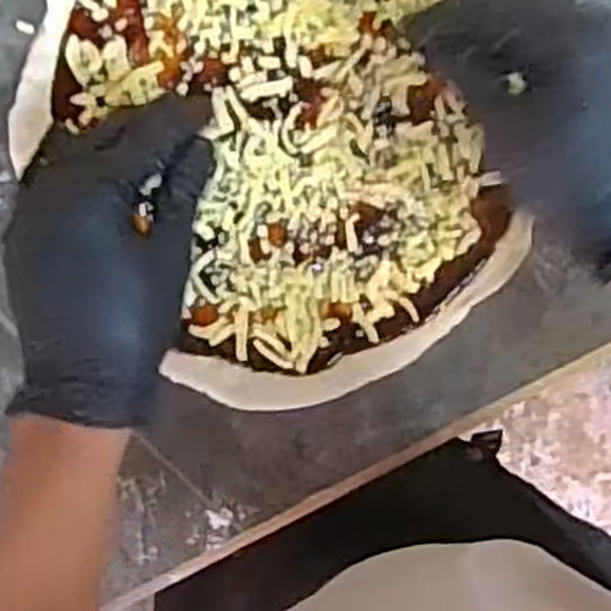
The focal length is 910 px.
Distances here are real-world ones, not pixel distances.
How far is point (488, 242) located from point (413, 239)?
43 mm

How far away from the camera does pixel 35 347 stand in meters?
0.43

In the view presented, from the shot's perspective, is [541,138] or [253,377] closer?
[541,138]

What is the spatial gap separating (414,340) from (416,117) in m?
0.13

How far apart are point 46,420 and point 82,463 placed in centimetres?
2.5

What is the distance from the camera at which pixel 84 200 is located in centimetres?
42.1

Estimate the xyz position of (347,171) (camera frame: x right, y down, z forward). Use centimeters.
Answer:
(2.3, -7.4, 54.4)

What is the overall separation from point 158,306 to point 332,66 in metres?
0.19

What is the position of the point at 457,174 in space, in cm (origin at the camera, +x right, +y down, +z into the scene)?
(8.7, -7.2, 54.4)

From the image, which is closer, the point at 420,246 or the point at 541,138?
the point at 541,138

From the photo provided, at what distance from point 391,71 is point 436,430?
0.692 feet

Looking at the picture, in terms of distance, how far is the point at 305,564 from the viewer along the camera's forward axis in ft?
2.28

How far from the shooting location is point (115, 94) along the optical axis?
53.6 centimetres

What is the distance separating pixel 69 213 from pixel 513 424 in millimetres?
1184

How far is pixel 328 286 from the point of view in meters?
0.55

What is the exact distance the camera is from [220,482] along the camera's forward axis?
55.1 centimetres

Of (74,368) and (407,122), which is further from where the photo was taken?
(407,122)

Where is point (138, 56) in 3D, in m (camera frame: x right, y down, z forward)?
(-0.095, -0.137, 0.538)

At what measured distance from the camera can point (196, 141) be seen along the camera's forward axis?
0.45 m

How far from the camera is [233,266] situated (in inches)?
21.30

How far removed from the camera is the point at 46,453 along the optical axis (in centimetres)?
39.4
